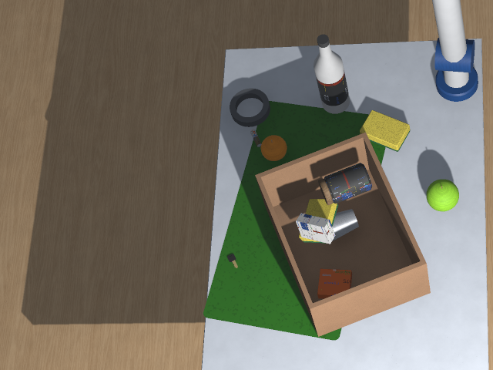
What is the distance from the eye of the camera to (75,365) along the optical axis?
458.7 cm

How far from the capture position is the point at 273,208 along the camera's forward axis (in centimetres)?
390.1

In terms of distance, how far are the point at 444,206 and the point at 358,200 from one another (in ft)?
0.764

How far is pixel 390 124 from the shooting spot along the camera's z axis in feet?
12.900

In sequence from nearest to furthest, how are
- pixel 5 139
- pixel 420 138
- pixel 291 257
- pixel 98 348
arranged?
pixel 291 257
pixel 420 138
pixel 98 348
pixel 5 139

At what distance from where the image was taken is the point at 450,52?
12.378 ft

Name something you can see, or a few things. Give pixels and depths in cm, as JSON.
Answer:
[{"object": "sponge", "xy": [385, 130], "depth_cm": 392.6}]

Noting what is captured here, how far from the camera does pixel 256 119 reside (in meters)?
4.015

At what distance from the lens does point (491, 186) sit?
4650mm

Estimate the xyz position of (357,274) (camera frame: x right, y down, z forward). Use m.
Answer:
(0.279, 0.227, 3.771)

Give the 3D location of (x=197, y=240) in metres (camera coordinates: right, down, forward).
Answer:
(-0.155, 0.174, 4.727)

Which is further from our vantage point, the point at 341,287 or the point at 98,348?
the point at 98,348

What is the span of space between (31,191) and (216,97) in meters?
0.685

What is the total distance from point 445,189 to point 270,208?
44.7 centimetres

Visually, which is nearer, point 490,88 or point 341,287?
point 341,287

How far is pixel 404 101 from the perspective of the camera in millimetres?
3997

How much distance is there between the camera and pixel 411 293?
3.682 m

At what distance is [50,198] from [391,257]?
4.945 ft
